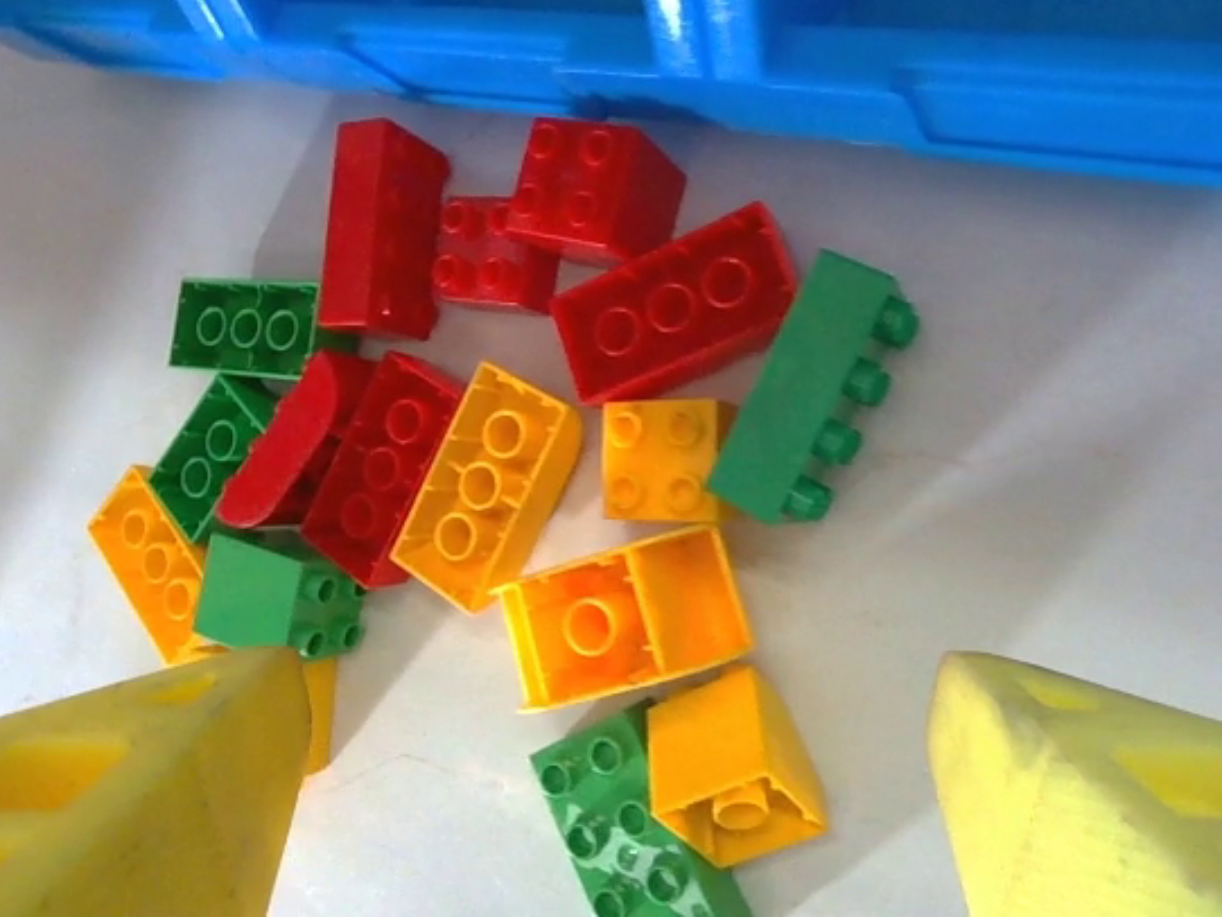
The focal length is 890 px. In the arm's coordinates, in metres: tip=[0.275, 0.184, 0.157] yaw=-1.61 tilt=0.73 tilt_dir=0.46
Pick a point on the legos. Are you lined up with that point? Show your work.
Legos: pixel (626, 613)
Where the gripper would land, going straight down: (842, 589)
Offset right in the image ≈ -0.045 m
Offset up in the image ≈ -0.004 m
Image right, in the arm's axes = (cos(yaw), sin(yaw)) = (cos(-1.61), sin(-1.61)) = (-0.039, -0.999)
Image up, in the arm's axes = (-sin(yaw), cos(yaw)) = (0.999, -0.039)
Move = offset right · image right + offset up · image up = -0.045 · (-0.039, -0.999) + (-0.004) · (0.999, -0.039) = (-0.002, 0.045) m
Target = tip + move = (0.275, 0.184) + (-0.002, 0.045) = (0.273, 0.229) m
Length of the move = √((-0.002)² + 0.045²) = 0.045 m
Lined up (within 0.02 m)? 0.045 ≥ 0.02, so no
